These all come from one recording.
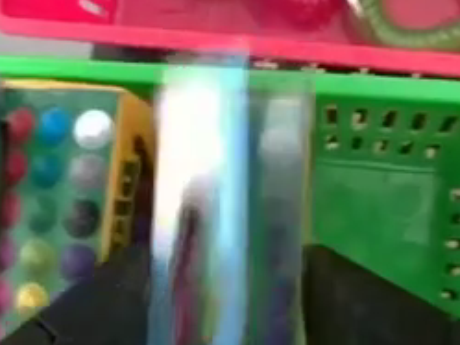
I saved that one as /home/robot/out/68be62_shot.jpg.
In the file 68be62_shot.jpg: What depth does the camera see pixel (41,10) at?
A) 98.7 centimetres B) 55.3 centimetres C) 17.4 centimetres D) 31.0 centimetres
C
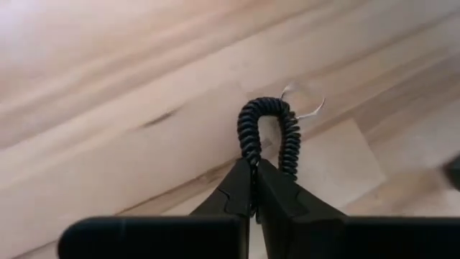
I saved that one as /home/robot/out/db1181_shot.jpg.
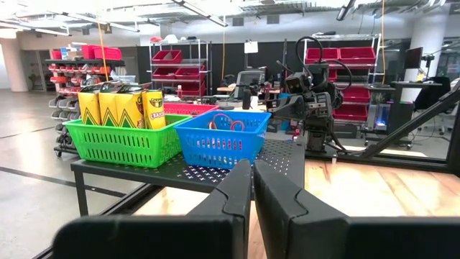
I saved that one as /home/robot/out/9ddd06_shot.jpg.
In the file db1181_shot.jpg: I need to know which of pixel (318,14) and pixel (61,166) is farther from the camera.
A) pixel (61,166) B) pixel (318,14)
B
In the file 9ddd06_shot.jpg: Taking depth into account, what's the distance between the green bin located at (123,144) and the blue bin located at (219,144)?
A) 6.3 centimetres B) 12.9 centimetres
B
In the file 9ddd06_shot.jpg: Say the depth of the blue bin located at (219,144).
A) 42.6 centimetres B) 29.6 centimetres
B
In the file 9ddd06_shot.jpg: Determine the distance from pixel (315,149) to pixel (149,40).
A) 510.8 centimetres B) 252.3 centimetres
A
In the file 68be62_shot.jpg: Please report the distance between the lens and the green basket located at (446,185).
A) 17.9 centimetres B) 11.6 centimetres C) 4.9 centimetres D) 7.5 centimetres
A
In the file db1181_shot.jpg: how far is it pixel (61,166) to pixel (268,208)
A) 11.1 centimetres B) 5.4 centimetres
A
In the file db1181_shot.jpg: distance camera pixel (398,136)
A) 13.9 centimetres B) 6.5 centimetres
A
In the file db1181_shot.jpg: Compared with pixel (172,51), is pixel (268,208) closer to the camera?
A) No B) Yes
B
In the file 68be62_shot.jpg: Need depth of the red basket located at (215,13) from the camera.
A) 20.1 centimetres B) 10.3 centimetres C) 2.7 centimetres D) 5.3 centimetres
A
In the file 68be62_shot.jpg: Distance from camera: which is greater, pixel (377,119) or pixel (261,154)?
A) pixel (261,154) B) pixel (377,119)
B
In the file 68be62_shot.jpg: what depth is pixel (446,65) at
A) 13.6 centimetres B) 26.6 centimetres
A
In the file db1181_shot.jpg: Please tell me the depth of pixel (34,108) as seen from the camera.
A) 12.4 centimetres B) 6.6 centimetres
A
